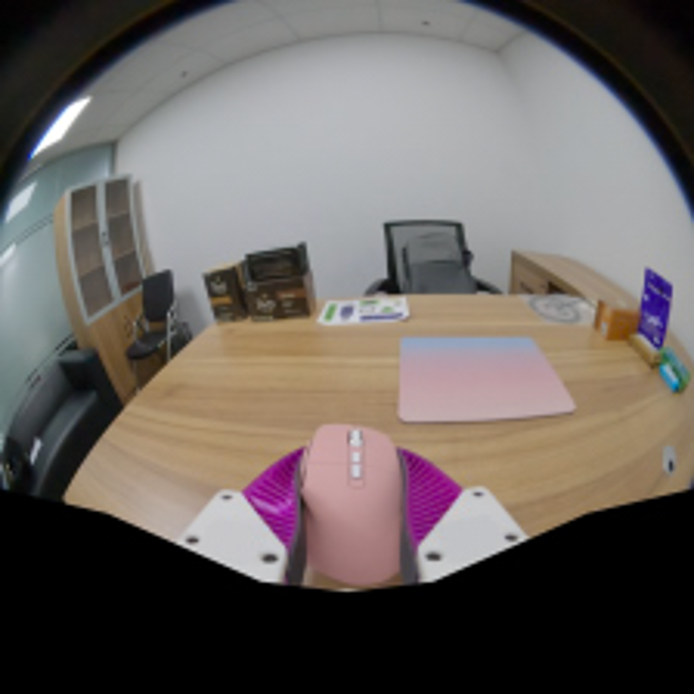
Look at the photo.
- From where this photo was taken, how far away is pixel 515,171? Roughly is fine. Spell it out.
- one hundred twenty-four centimetres
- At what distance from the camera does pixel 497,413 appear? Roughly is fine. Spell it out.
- twenty-nine centimetres
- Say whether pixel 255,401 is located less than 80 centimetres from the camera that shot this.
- yes
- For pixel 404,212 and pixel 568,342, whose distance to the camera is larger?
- pixel 404,212
